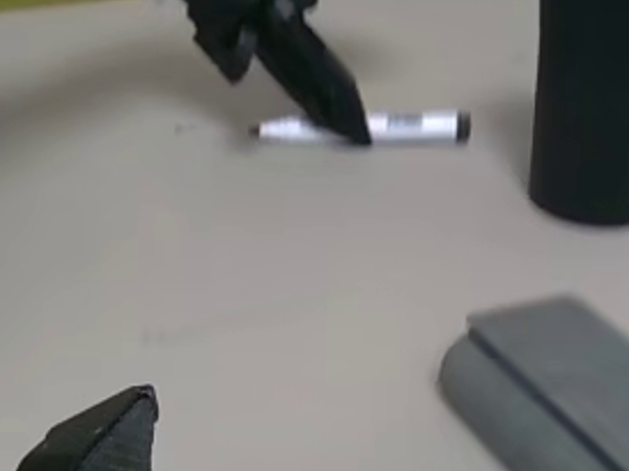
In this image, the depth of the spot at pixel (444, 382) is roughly 302mm.
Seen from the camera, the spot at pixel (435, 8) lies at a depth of 710mm.
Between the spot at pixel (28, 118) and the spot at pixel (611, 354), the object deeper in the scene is the spot at pixel (28, 118).
